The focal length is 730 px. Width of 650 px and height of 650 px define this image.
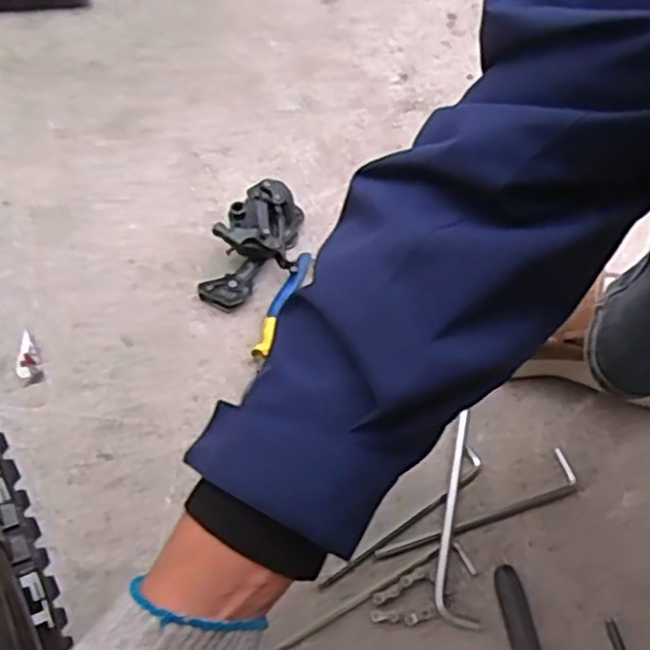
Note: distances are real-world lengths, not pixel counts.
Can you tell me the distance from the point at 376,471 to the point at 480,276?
10.1 centimetres

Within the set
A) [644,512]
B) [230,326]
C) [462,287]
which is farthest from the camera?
[230,326]

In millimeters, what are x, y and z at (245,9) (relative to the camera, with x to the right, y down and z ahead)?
(-104, -412, 951)

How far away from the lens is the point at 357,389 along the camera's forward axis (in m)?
0.32

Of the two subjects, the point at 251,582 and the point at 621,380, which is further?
the point at 621,380

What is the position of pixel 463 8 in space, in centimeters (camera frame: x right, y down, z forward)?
(17.9, -40.8, 94.2)

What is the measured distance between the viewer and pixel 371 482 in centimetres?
33.5

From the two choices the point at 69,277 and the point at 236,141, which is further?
the point at 236,141

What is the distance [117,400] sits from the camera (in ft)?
2.04

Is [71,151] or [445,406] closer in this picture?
[445,406]

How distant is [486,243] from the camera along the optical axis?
31.1 cm

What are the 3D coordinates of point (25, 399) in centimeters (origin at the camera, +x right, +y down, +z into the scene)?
(-25.4, 6.3, 61.4)

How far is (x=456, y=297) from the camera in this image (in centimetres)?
31.4

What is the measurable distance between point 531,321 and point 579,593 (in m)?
0.33

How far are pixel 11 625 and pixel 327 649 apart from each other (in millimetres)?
376

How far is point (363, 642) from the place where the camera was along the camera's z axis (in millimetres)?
533

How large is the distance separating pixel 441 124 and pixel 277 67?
600 millimetres

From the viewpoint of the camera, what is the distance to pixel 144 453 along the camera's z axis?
0.60 meters

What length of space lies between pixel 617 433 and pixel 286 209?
0.36 metres

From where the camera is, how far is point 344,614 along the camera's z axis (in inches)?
21.25

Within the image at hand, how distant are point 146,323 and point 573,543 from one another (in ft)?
1.35

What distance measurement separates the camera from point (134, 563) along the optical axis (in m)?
0.55

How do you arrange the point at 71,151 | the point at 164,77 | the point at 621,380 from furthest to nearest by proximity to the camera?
1. the point at 164,77
2. the point at 71,151
3. the point at 621,380
